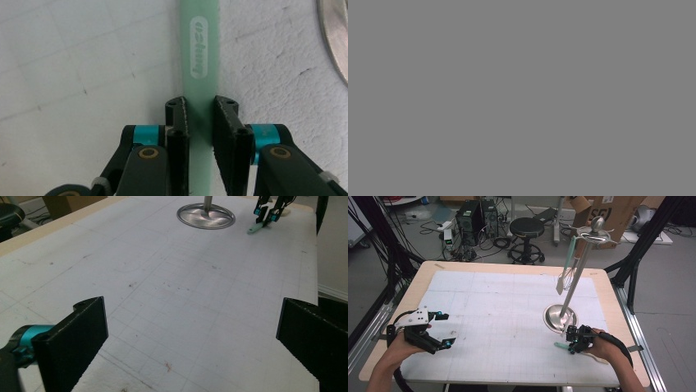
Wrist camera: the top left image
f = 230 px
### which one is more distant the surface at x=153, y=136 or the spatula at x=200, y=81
spatula at x=200, y=81

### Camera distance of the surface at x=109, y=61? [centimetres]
10.4

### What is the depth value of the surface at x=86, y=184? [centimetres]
11.6

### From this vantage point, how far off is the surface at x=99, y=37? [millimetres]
102

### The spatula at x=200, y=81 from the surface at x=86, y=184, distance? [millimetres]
78

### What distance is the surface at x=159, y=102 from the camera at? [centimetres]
10.7

